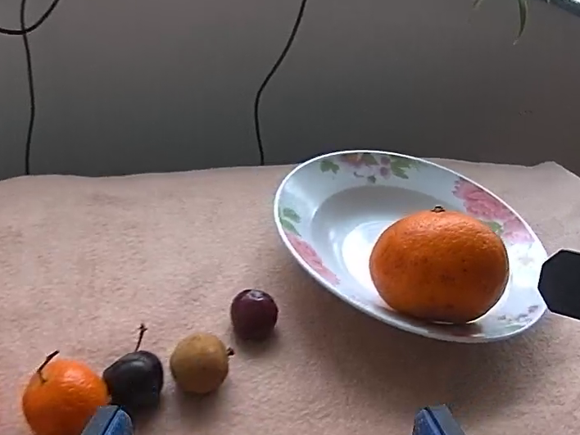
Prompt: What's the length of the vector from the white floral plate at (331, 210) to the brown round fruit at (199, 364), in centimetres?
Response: 15.5

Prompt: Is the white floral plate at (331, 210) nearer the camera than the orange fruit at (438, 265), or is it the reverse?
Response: orange fruit

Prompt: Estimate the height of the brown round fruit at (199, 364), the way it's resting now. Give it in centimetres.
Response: 2.1

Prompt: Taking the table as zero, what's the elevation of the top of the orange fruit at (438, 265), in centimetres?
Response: 6.8

